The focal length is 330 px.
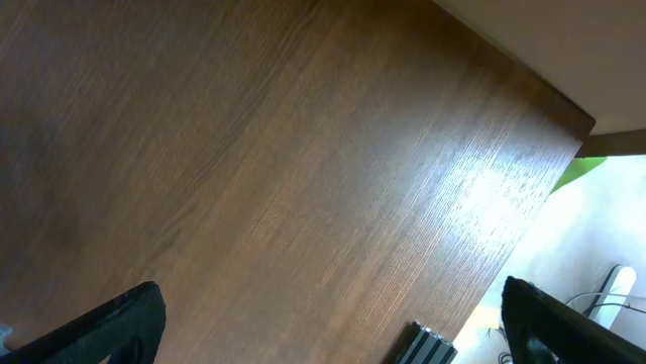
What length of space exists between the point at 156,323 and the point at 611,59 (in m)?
0.473

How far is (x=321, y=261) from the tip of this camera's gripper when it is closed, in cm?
33.5

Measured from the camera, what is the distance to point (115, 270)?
401mm

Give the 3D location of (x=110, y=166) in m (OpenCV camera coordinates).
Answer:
(-0.254, -0.017, 0.394)

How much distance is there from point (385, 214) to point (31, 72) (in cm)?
46.0

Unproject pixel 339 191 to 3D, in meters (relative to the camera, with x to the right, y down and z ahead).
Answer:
(0.025, 0.014, 0.419)

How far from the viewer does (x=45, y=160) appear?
1.274 ft

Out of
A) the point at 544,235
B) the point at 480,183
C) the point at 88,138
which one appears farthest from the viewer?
the point at 544,235

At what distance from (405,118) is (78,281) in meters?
0.455

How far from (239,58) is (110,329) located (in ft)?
1.246

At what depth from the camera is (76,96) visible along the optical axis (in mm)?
387

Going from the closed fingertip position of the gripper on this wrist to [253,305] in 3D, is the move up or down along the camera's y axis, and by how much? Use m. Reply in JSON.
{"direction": "down", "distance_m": 0.125}

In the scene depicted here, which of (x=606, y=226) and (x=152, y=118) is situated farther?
(x=606, y=226)

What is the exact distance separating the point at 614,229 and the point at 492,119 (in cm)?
122.1

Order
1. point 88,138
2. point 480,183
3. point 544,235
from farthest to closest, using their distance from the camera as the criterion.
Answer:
point 544,235 → point 480,183 → point 88,138

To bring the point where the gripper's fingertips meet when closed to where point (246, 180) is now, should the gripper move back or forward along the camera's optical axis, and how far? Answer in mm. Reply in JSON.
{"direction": "forward", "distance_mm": 313}

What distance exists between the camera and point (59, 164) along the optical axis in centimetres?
39.0

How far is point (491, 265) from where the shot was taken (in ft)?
1.452

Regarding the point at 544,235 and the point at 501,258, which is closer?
the point at 501,258

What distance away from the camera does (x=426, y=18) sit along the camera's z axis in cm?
41.6

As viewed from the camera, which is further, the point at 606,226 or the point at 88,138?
the point at 606,226

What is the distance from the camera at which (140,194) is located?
0.398 m

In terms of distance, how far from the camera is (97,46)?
386mm

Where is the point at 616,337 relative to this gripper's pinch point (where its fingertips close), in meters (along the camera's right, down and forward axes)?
(0.056, -0.006, -0.034)

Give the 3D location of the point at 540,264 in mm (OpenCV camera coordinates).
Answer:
(824, 312, 1213)

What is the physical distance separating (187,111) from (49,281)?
26.7cm

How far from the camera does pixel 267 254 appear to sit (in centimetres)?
41.5
